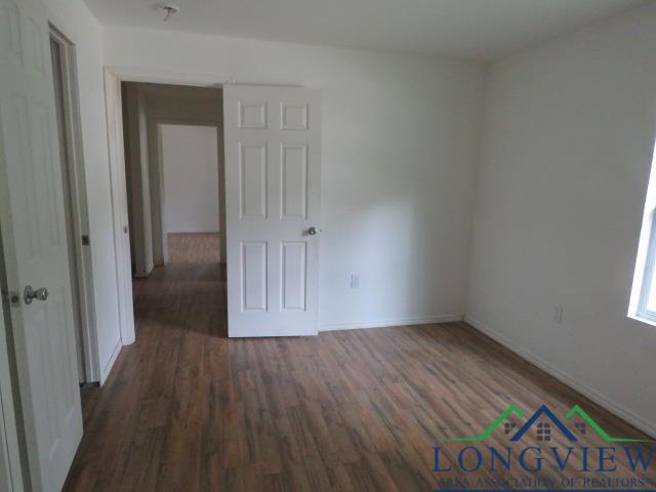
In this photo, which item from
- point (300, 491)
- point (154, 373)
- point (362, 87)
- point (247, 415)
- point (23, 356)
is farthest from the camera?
point (362, 87)

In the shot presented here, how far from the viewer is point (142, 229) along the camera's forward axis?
550cm

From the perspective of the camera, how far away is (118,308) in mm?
3176

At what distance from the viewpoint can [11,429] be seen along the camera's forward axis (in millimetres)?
1375

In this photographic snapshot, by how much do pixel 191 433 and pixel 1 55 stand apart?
1.86m

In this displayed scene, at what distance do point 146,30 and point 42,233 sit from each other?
2044 mm

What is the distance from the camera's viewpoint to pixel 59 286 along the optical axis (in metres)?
1.81

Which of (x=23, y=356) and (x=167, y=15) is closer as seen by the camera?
(x=23, y=356)

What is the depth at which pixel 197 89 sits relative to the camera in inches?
206

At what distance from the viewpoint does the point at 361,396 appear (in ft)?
8.58

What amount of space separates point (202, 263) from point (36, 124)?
15.7 ft

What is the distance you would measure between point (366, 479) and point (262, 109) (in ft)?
8.50

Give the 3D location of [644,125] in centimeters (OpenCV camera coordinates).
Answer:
(180, -69, 235)

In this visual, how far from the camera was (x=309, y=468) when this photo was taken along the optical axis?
195cm

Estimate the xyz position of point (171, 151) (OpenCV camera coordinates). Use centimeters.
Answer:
(-340, -206, 893)

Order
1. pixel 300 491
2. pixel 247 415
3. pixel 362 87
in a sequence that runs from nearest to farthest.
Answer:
1. pixel 300 491
2. pixel 247 415
3. pixel 362 87

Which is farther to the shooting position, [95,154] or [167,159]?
[167,159]

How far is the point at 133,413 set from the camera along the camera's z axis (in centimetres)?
236

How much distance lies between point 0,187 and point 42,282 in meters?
0.45

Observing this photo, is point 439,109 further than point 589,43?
Yes

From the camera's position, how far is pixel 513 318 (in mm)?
3385

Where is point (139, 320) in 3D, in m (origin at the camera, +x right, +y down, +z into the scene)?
(-1.76, 0.70, 3.85)

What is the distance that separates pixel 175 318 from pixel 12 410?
256cm
